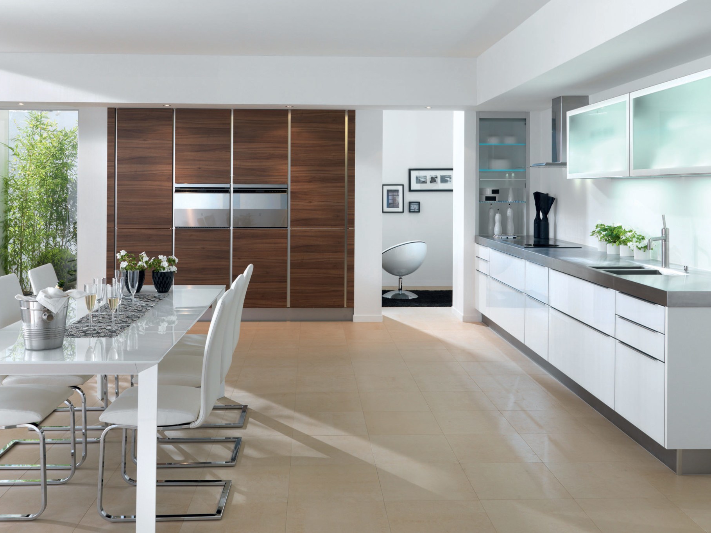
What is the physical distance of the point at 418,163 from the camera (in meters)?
9.75

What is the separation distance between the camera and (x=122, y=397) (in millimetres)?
2884

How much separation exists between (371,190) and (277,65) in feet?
5.30

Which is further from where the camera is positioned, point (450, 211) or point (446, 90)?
point (450, 211)

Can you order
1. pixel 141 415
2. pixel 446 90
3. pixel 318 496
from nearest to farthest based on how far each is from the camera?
1. pixel 141 415
2. pixel 318 496
3. pixel 446 90

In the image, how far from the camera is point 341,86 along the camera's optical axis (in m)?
6.43

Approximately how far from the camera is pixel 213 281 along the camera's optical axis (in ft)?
23.1

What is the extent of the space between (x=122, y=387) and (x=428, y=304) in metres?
4.50

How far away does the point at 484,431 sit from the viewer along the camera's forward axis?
3.77 meters

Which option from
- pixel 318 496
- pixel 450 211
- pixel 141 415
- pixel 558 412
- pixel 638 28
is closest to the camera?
pixel 141 415

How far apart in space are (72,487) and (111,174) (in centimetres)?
450

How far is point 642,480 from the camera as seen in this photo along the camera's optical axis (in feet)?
10.2

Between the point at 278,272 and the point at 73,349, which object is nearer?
the point at 73,349

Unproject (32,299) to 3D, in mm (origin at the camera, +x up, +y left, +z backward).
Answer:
(-129, 1249, -2596)

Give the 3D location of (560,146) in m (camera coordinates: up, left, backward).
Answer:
(1.00, -1.70, -5.70)

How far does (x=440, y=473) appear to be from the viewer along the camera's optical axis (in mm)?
3173

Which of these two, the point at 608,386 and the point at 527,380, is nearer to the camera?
the point at 608,386

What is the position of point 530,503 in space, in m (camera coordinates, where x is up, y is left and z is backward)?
(-0.99, -0.73, -2.87)

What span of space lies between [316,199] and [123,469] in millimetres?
4428

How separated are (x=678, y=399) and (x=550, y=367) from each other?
1951mm

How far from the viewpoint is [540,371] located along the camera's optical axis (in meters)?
5.18

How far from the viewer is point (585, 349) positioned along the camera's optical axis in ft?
13.5

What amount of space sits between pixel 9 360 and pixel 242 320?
4.85 metres
